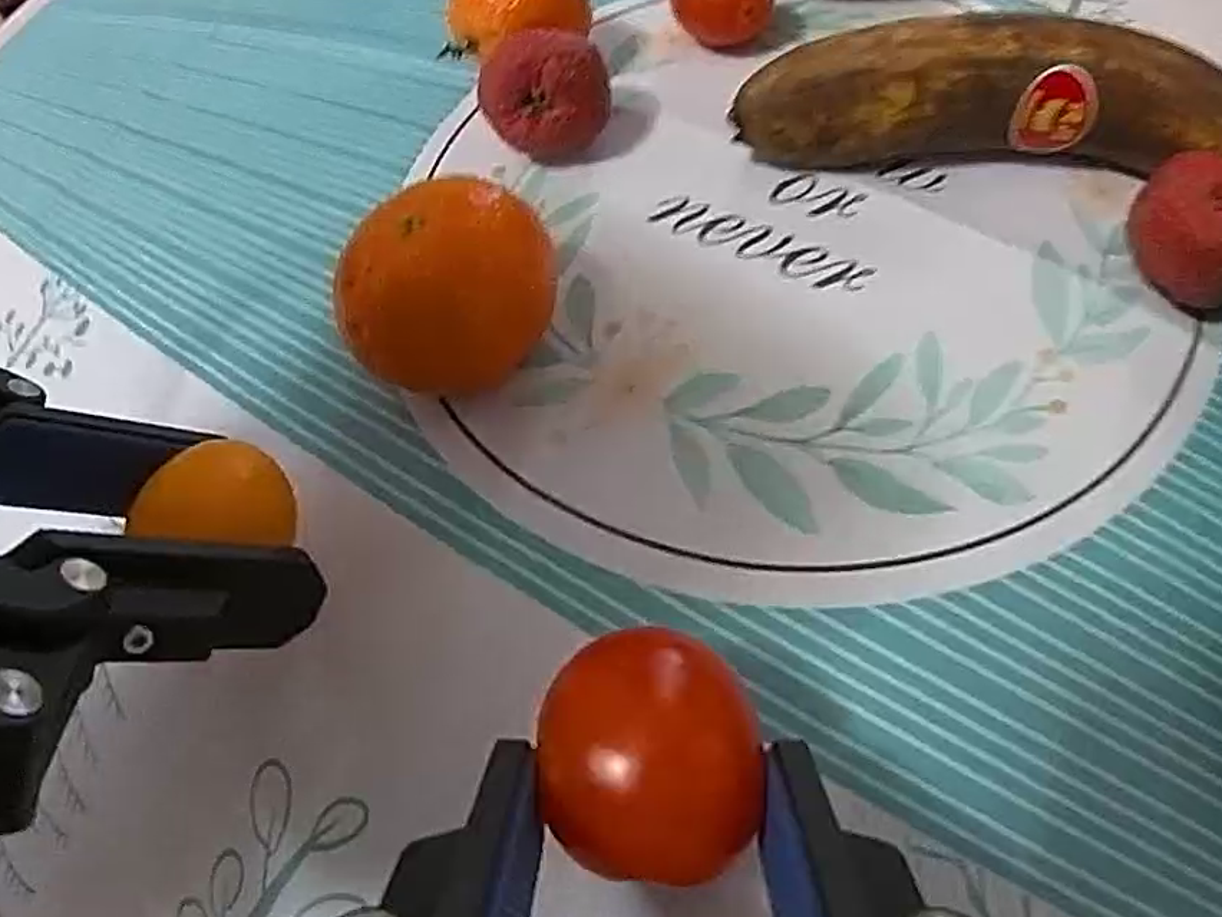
- When the red tomato seen at 649,755 is the comparison point, does the brown banana sit farther from the camera or closer to it?
- farther
- To bring the red tomato seen at 649,755 to the brown banana, should the robot move it toward the left or the right side of the image?
- right
- In the robot's view, is the red tomato seen at 649,755 wider than 2.3 in? (yes/no)
- no
- Image-space vertical direction needed to move the red tomato seen at 649,755 onto the brown banana: up or down?
- up
